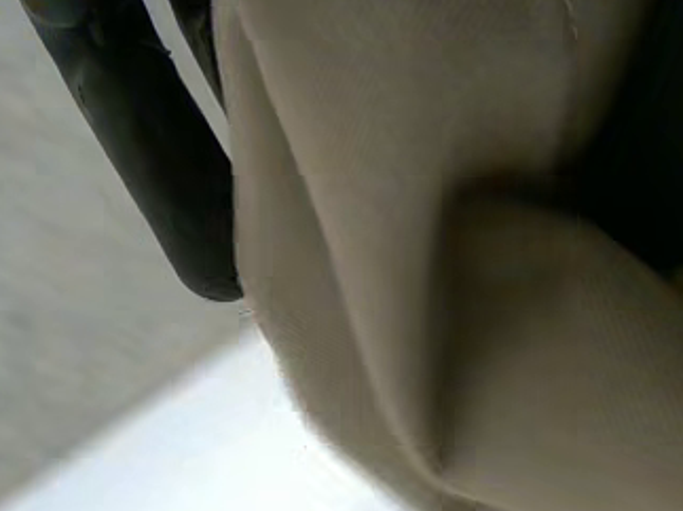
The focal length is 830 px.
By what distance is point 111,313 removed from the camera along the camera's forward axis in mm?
618

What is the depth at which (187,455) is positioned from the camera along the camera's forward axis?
0.55m

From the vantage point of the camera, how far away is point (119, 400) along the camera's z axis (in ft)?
2.06

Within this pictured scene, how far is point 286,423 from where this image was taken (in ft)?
1.72

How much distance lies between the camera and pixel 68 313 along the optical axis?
608 mm

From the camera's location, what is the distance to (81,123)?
593 mm

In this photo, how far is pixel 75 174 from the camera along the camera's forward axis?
596 millimetres

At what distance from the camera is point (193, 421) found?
1.919ft

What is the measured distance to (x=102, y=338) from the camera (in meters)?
0.62

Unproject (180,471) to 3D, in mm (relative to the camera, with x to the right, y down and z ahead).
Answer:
(-100, 138, 539)
